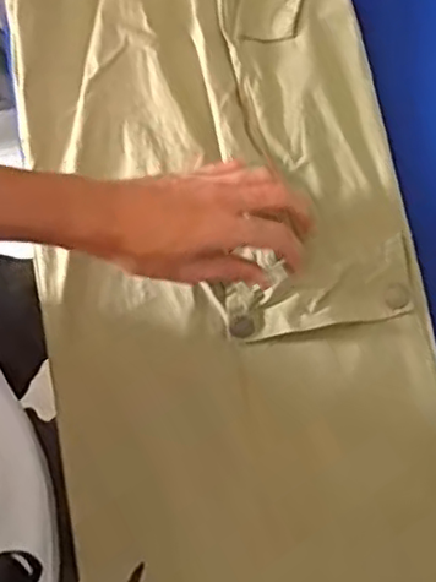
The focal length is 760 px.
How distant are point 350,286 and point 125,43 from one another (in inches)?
10.14

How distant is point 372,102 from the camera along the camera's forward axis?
0.56 m

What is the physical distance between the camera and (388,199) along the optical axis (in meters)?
0.56

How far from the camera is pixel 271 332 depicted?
55.8 cm

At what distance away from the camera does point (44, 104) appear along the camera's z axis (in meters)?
0.59

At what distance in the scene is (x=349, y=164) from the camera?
22.05 inches

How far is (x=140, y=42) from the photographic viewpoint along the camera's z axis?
1.905ft

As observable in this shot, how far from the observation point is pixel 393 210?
0.56m

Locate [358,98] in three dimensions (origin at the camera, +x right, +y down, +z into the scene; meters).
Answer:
(0.107, -0.146, 0.554)

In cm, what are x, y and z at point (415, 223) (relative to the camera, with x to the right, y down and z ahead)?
(18.9, -6.5, 71.1)

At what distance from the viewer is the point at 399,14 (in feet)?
2.17

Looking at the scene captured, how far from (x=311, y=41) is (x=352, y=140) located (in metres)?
0.09

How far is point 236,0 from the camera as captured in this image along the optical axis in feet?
1.87

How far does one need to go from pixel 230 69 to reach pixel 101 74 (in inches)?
4.09

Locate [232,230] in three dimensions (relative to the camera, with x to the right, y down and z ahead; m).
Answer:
(0.010, -0.041, 0.508)
